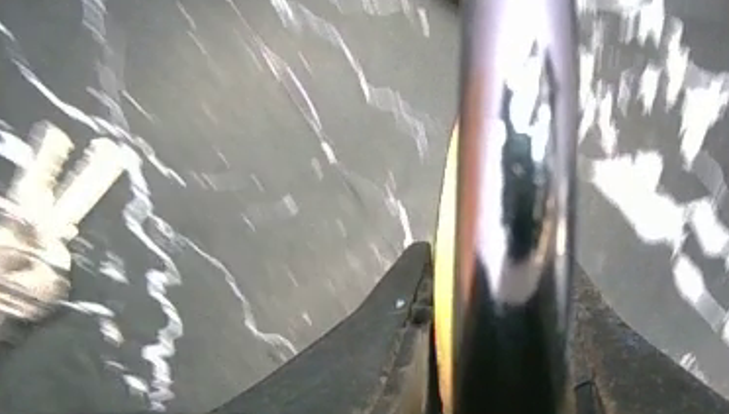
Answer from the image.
distance from camera to point x=604, y=26: 244 mm.
point x=212, y=358 distance from lens: 222 mm.
sensor-to-point x=32, y=185 distance: 235 mm.
range offset point x=645, y=30 behind point x=467, y=289: 153 mm.
point x=132, y=214 depth: 232 mm.
point x=73, y=285 depth estimate: 227 mm.
